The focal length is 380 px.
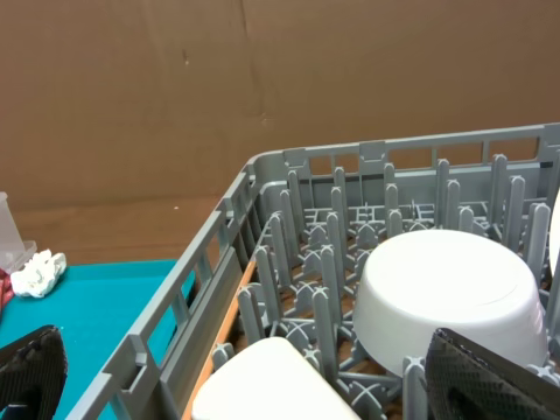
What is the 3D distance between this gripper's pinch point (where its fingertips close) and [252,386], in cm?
9.0

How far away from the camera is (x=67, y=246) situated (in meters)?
0.573

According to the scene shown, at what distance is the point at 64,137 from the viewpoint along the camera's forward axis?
66.1 centimetres

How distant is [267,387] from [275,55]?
48.6cm

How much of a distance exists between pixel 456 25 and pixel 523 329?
429 mm

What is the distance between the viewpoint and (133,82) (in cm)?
59.5

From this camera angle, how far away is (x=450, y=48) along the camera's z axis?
0.518 metres

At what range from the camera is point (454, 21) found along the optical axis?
0.504m

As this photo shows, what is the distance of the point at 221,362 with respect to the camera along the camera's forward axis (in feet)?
0.720

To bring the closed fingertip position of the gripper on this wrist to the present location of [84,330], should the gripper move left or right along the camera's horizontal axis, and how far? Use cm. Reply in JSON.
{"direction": "left", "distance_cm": 19.8}

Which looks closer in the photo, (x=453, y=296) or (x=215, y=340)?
(x=453, y=296)

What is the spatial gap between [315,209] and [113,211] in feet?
1.282

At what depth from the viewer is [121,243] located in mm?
557

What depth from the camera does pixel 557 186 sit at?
0.427m

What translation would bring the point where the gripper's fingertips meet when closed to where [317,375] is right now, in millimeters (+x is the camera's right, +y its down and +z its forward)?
(27, 43, 85)

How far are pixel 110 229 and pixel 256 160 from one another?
0.976ft

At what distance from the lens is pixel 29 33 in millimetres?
583

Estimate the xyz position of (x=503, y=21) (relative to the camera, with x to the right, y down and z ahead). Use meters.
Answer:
(0.278, -0.236, 0.498)

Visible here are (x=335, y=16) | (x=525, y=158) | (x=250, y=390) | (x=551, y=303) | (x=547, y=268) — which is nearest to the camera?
(x=250, y=390)

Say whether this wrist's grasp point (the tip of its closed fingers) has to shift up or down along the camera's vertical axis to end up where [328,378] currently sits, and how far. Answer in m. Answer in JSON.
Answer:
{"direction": "down", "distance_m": 0.086}

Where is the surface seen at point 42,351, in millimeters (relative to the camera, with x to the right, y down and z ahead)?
(-54, 32, 81)

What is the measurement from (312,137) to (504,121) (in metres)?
0.265

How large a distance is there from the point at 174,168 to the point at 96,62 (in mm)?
213

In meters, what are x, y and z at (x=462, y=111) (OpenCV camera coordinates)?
(0.253, -0.138, 0.552)

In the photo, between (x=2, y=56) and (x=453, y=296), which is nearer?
(x=453, y=296)

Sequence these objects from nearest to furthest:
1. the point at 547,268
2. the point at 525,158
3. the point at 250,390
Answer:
1. the point at 250,390
2. the point at 547,268
3. the point at 525,158

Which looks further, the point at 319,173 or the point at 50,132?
the point at 50,132
